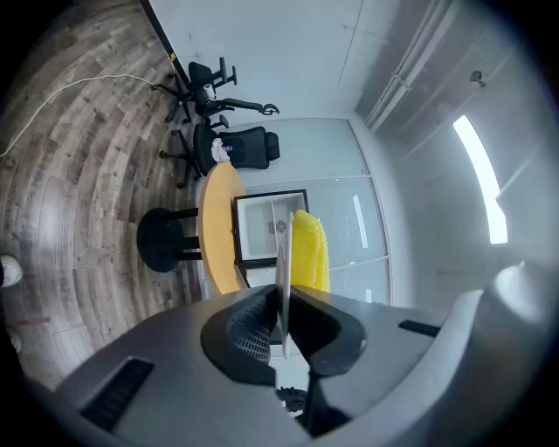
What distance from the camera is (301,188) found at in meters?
1.48

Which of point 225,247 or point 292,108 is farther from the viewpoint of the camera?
point 292,108

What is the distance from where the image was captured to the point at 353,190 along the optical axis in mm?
1469

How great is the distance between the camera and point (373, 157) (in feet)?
5.07

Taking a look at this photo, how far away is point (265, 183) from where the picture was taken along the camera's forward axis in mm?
1490

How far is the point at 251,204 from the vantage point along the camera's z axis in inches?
34.42

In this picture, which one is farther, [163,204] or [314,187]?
[314,187]

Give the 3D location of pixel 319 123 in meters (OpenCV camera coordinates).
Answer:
(0.591, -1.468, 1.643)

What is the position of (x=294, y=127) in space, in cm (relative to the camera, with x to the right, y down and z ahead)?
(21.9, -135.9, 163.1)

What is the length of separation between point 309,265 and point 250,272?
2.212 feet

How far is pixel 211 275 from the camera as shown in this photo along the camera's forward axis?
1.440 feet

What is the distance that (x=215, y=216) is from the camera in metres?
0.55

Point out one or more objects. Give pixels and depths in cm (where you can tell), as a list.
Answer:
- plate (284, 262)
- corn (311, 253): 10.1 cm
- small fridge (262, 229): 93.7 cm
- round orange table (212, 253): 47.9 cm

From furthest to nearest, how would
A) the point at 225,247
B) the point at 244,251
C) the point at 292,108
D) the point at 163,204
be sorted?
1. the point at 292,108
2. the point at 163,204
3. the point at 244,251
4. the point at 225,247

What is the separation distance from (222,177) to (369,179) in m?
1.75

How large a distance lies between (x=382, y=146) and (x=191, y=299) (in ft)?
10.67

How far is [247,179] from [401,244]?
7.002 feet

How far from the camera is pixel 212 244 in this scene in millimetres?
493
